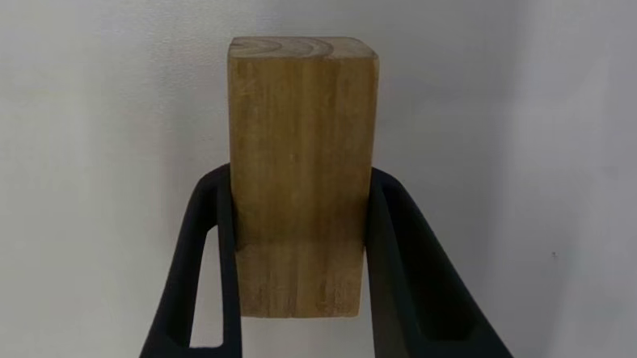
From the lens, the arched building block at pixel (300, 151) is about 10.5cm away.
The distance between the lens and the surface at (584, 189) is 14.3cm.
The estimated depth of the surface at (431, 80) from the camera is 13.1cm.
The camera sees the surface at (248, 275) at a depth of 11.3cm.
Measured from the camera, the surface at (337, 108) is 10.2cm away.
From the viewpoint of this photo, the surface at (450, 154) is 13.7cm away.
